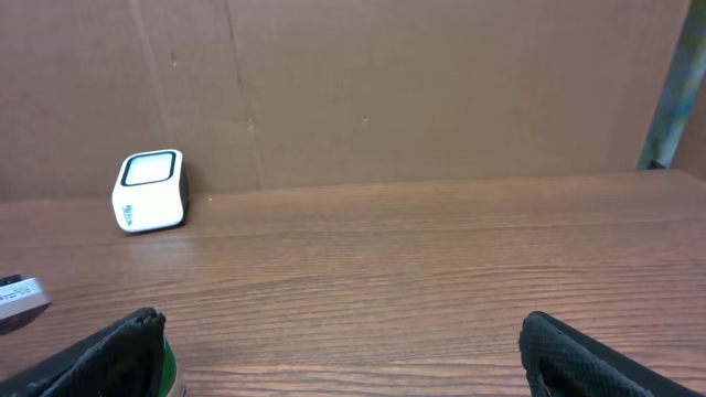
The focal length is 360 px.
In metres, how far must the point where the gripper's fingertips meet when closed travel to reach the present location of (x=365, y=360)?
0.234

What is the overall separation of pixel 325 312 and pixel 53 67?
59.2cm

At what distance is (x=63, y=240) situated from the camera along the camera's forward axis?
0.519 metres

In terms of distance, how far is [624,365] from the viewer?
66mm

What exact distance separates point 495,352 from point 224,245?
0.351 m

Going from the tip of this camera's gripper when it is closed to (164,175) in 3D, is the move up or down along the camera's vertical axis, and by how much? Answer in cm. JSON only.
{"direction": "up", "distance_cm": 6.6}

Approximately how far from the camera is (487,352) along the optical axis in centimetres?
30.3

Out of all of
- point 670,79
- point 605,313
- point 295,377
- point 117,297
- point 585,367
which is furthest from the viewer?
point 670,79

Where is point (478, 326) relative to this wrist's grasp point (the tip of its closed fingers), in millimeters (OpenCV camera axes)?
(119, 85, 235)

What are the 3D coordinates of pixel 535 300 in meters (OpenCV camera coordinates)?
(0.185, 0.103, 0.355)

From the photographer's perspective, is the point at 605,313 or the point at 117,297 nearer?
the point at 605,313

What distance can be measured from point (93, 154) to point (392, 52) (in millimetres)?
548

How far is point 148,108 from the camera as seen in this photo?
0.592m

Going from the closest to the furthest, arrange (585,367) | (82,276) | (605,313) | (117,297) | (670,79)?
(585,367) → (605,313) → (117,297) → (82,276) → (670,79)

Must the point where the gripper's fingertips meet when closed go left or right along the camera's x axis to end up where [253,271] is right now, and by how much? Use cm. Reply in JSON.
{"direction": "left", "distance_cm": 11.5}

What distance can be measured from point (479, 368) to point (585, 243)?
0.824 ft

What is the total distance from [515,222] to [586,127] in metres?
0.247

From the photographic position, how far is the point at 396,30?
534mm

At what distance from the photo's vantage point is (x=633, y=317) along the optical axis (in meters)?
0.329

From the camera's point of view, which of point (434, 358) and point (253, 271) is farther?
point (253, 271)

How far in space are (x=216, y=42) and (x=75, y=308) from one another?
0.403 metres

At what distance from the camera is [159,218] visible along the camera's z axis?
517 mm

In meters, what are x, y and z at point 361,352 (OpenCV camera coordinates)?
(0.010, 0.136, 0.312)

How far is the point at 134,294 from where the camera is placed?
39.8 cm

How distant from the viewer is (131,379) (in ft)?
0.265

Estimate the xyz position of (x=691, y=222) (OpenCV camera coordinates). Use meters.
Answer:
(0.451, 0.033, 0.468)

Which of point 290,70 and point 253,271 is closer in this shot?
point 253,271
